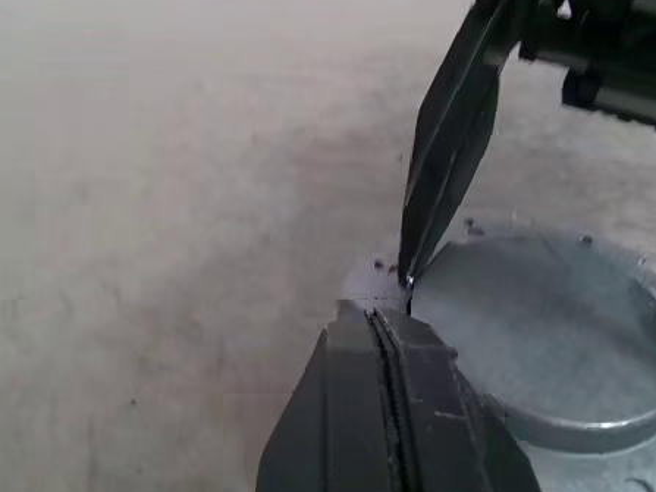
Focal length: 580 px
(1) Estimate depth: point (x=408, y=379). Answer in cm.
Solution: ~7.1 centimeters
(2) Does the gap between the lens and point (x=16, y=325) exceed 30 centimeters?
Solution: no
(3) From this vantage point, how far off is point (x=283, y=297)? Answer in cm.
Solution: ~19.4 centimeters
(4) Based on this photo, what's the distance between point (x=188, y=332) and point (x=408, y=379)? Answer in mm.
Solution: ~123 millimeters
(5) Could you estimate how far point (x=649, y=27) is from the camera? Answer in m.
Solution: ~0.143 meters
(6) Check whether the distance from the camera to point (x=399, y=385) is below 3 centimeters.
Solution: no
